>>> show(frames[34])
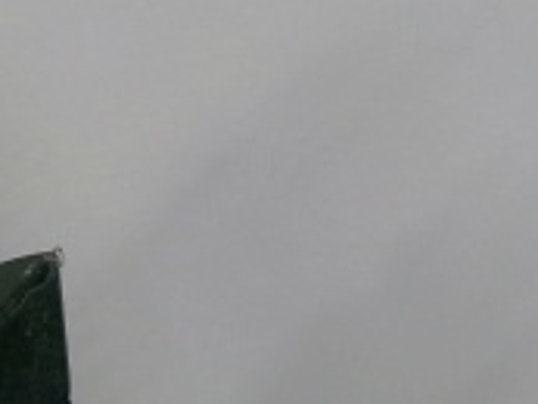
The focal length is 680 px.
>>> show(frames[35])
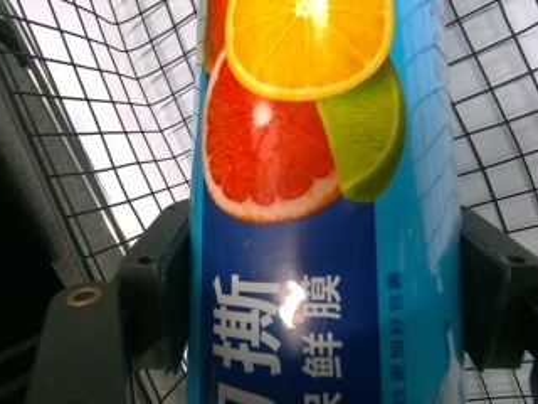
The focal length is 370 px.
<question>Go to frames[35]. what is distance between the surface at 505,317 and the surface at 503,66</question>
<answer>approx 0.194 m</answer>
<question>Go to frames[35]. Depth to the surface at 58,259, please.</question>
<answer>Approximately 1.118 m.</answer>
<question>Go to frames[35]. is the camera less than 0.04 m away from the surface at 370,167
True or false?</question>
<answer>False</answer>
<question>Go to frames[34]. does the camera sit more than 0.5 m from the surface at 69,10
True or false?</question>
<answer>False</answer>
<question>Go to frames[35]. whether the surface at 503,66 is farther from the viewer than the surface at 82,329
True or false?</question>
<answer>True</answer>
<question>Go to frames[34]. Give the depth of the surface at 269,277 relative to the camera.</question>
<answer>Its depth is about 0.233 m.</answer>
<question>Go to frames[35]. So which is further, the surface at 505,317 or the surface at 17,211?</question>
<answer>Farther: the surface at 17,211</answer>
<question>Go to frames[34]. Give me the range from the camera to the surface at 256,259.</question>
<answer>Roughly 0.238 m.</answer>
